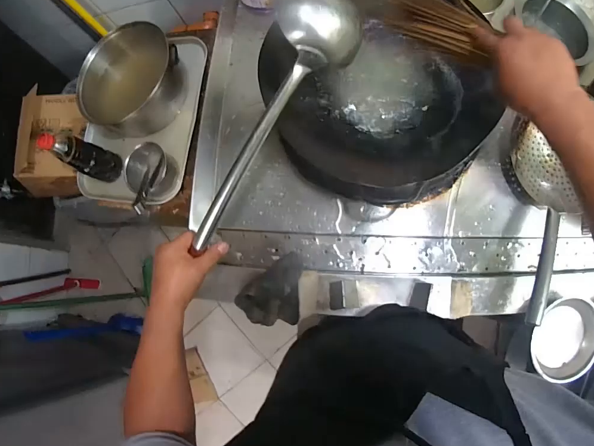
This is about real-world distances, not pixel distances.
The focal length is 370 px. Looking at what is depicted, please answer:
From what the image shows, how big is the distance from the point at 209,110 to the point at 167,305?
1.604ft

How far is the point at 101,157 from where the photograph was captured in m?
0.817

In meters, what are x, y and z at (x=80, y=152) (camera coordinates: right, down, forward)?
(-0.489, -0.147, 0.709)

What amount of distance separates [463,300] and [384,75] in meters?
0.458

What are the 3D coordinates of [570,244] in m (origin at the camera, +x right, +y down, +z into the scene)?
(0.596, 0.061, 0.638)

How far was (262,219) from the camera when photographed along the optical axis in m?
0.756

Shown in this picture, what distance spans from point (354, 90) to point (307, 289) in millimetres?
389

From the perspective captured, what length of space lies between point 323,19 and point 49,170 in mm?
912

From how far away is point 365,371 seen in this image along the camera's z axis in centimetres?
32.7

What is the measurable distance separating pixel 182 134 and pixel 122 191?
21.7 cm

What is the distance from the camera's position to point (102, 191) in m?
0.869

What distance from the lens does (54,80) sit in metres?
1.151

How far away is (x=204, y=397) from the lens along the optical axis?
1456 millimetres

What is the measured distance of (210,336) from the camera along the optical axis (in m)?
1.485

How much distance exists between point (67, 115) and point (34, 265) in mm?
905

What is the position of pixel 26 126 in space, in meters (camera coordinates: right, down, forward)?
(-0.783, -0.255, 0.814)

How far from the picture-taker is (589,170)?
0.249m

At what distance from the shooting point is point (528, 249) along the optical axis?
659 mm
